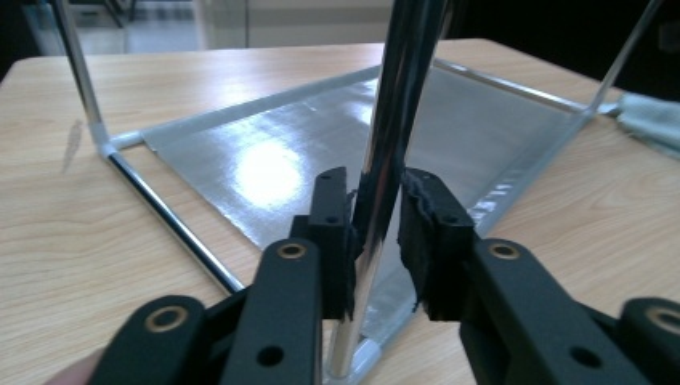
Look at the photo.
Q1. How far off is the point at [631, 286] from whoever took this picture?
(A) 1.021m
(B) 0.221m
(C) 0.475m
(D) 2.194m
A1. (B) 0.221m

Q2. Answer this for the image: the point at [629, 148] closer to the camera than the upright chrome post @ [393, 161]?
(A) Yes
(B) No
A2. (B) No

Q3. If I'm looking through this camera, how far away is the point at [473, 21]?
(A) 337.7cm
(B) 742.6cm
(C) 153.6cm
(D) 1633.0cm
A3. (C) 153.6cm

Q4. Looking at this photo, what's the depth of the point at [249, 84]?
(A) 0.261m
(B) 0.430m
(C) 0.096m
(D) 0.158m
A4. (B) 0.430m

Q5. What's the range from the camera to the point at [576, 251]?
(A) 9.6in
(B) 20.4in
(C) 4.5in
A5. (A) 9.6in

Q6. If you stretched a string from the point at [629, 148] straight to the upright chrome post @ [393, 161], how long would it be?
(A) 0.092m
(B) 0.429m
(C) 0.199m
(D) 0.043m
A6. (B) 0.429m

